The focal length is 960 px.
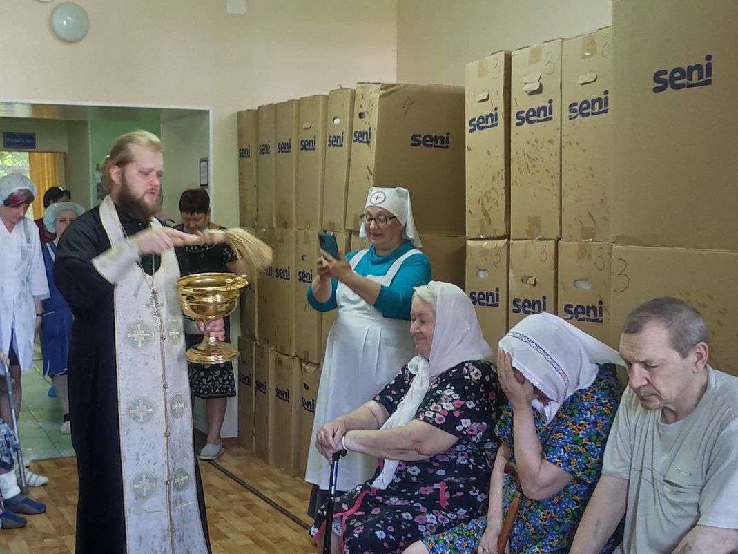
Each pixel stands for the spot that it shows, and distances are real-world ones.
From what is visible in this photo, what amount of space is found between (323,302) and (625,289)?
166 cm

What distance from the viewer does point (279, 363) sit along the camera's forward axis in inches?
207

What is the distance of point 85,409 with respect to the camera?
307cm

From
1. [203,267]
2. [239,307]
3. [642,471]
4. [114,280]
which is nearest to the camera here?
[642,471]

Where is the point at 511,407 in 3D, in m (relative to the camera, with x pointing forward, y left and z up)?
(2.68, -0.39, -0.36)

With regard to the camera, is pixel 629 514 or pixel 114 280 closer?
pixel 629 514

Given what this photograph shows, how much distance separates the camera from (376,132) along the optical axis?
4.27m

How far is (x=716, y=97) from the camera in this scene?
2.43m

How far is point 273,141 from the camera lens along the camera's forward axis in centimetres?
533

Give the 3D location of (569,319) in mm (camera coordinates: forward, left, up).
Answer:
(3457, -701, -153)

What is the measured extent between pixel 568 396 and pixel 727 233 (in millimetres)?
569

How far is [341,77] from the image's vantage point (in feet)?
20.0

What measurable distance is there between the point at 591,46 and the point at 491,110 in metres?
0.56

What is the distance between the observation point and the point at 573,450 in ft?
8.30

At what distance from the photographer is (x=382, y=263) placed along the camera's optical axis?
3861mm

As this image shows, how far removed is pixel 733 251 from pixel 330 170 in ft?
8.54

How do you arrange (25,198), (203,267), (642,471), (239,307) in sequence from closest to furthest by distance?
1. (642,471)
2. (203,267)
3. (25,198)
4. (239,307)

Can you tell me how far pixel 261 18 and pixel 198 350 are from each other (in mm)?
3289

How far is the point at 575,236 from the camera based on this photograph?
337 cm

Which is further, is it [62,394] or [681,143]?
[62,394]

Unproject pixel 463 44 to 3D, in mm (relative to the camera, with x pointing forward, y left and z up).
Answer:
(5511, -517, 1286)

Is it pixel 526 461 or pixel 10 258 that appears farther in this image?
pixel 10 258

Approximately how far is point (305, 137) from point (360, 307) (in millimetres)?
1412
